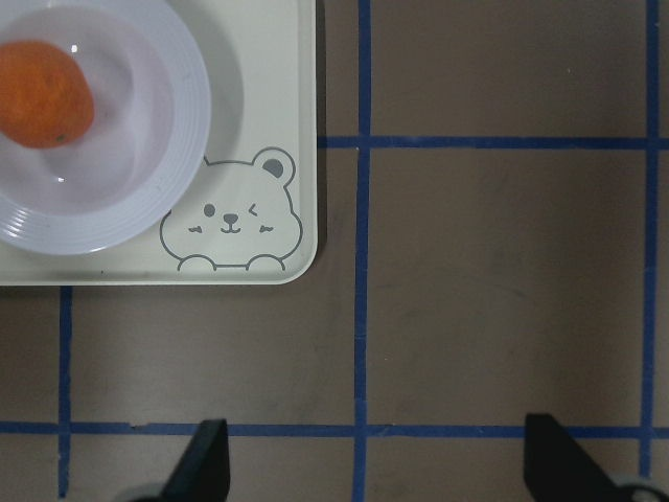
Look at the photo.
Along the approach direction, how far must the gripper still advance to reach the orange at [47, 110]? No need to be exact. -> 20 cm.
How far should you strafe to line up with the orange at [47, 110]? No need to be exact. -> Left: 22 cm.
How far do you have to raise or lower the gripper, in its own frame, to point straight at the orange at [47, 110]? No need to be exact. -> Up: 14 cm.
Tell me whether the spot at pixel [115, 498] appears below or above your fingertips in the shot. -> Below.
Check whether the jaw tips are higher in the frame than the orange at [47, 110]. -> No.
